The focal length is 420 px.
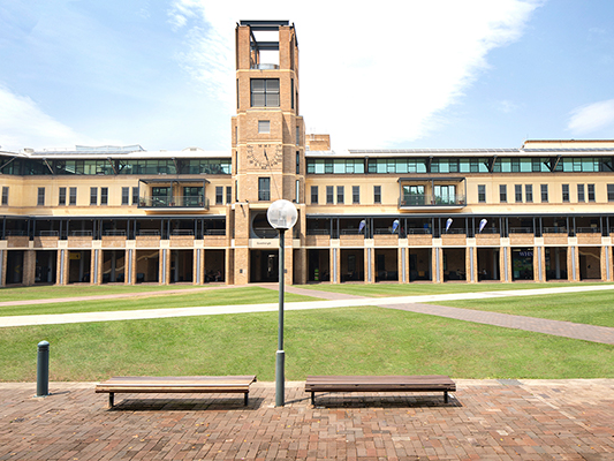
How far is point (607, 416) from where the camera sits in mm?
7533

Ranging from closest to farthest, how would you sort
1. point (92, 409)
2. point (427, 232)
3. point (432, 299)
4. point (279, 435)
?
point (279, 435)
point (92, 409)
point (432, 299)
point (427, 232)

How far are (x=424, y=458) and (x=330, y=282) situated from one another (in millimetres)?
37169

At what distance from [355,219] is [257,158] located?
13.5 metres

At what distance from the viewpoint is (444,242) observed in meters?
44.4

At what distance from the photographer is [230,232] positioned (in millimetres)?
42896

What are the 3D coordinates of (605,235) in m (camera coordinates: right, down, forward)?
(30.94, 0.53, 45.78)

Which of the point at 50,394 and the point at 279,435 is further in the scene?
the point at 50,394

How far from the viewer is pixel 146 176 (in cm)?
4610

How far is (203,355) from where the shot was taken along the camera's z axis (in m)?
12.2

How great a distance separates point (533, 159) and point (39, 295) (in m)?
50.2

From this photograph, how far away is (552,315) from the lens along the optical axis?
17746mm

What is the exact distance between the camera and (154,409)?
312 inches

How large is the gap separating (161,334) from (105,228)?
123 ft

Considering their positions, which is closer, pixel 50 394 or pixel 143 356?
pixel 50 394

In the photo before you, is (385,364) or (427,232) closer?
(385,364)

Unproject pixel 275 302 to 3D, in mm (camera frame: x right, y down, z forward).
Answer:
(-1640, 3704, 21549)

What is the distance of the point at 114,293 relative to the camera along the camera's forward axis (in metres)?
30.4

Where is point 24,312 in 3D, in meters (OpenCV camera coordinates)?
(-12.93, 3.77, 18.42)

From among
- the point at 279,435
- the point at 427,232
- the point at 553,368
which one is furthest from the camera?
the point at 427,232

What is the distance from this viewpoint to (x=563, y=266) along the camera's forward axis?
4999cm

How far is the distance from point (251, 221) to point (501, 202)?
91.5ft

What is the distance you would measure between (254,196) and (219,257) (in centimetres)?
1095
